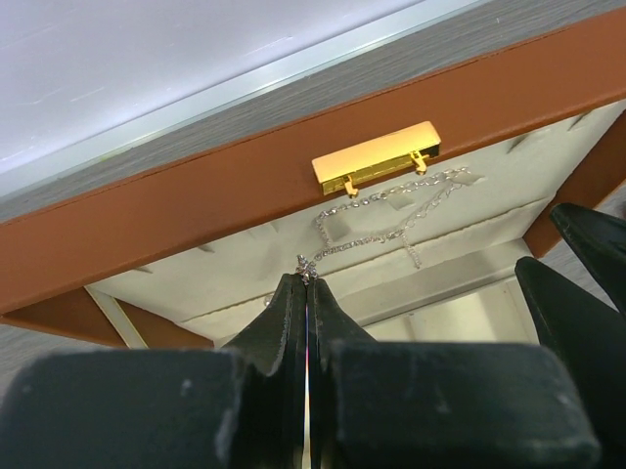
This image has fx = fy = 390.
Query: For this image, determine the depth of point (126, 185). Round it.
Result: 11 centimeters
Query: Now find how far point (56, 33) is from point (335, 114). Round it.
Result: 26 centimeters
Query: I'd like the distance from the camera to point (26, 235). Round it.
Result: 11 centimeters
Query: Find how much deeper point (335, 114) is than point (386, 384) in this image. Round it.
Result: 8 centimeters
